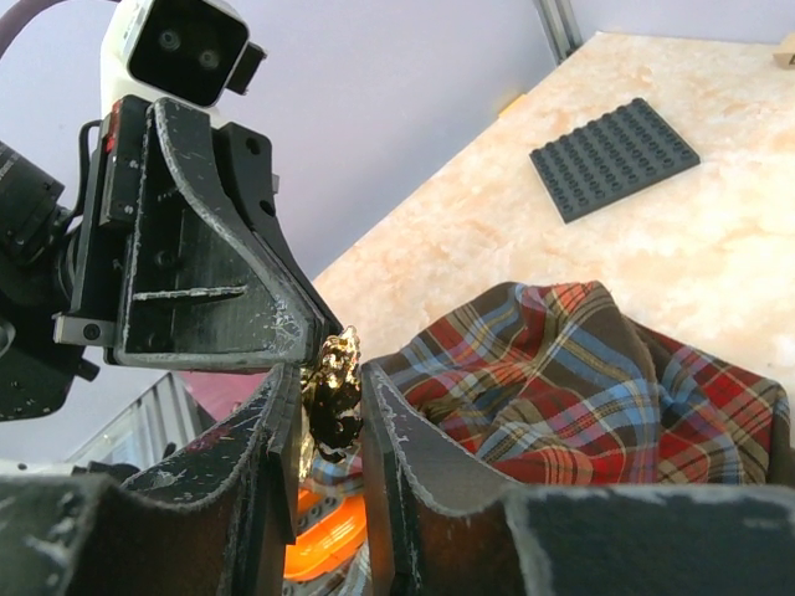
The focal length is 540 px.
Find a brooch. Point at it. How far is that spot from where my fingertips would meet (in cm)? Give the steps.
Where the fingertips would meet: pixel (329, 376), depth ≈ 14.9 cm
Brooch: pixel (332, 394), depth ≈ 13.8 cm
Forward = object depth − fingertip depth = 13.8 − 14.9 = -1.1 cm
Right of the fingertips ≈ 0.1 cm
Down from the fingertips ≈ 0.3 cm
Total distance = √(forward² + right² + down²) = √((-1.1)² + 0.1² + 0.3²) = 1.1 cm
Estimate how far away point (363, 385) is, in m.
0.136
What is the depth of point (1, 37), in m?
0.194
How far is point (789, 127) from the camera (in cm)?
46.4
